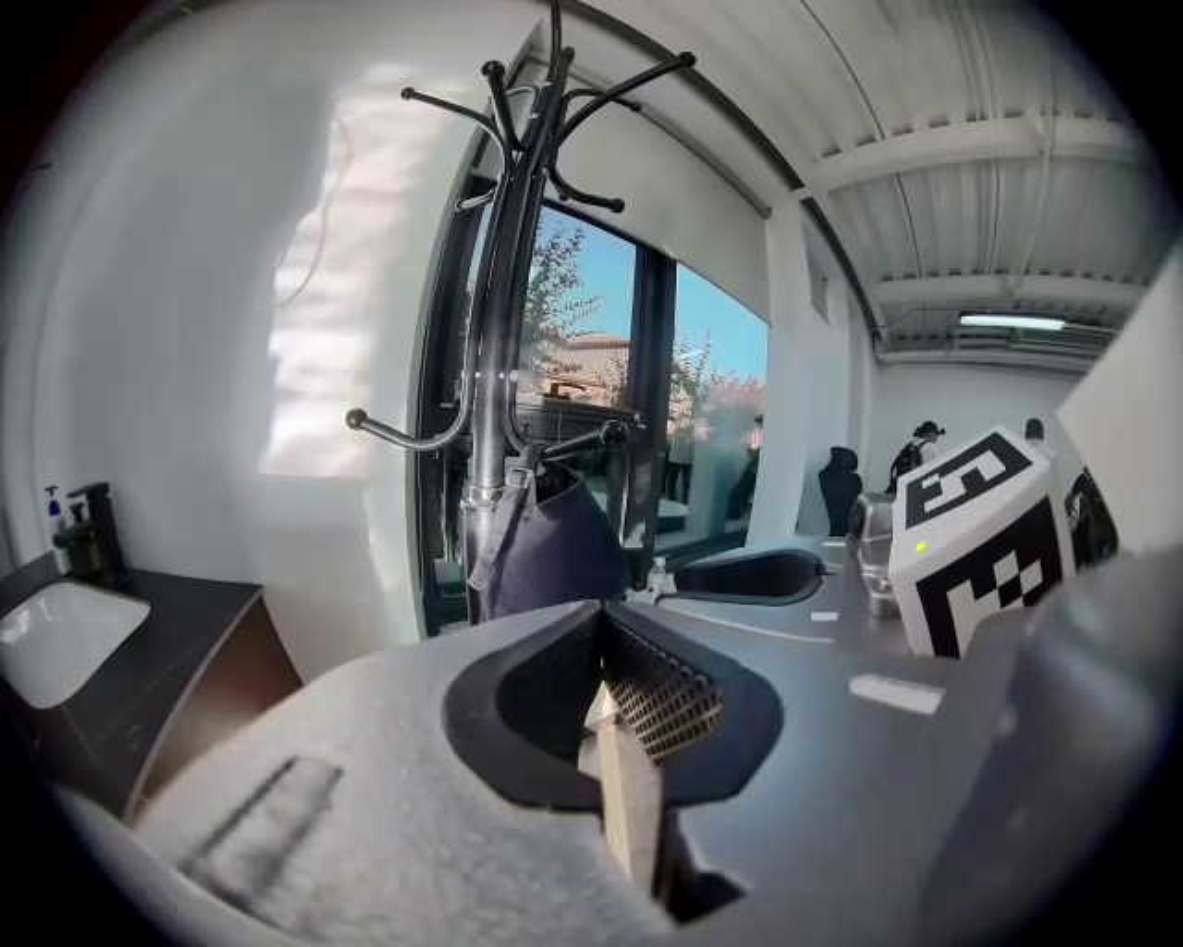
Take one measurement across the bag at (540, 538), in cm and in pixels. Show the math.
Physical size ≈ 9.6 cm
Endpoints: (482, 548), (611, 526)
Size in the image = sqrt((611 - 482)^2 + (548 - 526)^2) = 131 px
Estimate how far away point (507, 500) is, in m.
0.201
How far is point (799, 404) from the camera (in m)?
1.239
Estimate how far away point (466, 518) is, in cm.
25.1
